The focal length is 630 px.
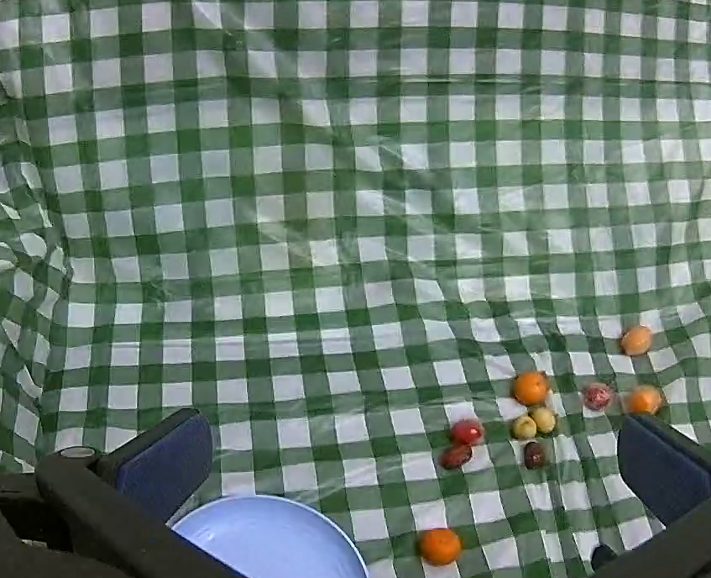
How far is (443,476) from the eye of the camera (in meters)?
0.615

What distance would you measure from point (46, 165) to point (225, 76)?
23.8 centimetres

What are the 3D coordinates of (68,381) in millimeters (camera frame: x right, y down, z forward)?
(-326, 106, 648)

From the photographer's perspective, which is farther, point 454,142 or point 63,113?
point 454,142

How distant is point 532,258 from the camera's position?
2.558 feet

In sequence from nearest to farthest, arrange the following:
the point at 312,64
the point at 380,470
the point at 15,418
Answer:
1. the point at 15,418
2. the point at 380,470
3. the point at 312,64

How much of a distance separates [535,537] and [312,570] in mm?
219

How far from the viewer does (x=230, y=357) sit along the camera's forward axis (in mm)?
700

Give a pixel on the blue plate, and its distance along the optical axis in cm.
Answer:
[277, 544], 54.6 cm

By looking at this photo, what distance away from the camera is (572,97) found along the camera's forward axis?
75.1cm

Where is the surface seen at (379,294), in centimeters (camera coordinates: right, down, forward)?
(2.9, 0.7, 76.4)

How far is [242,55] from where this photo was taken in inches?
26.15

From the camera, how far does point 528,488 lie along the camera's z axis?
60.5 centimetres

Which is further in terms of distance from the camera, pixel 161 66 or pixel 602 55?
pixel 602 55

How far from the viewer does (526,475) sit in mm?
615

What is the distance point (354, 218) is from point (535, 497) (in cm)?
39.0

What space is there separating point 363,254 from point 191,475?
0.650 meters

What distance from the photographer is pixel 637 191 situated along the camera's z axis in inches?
30.37
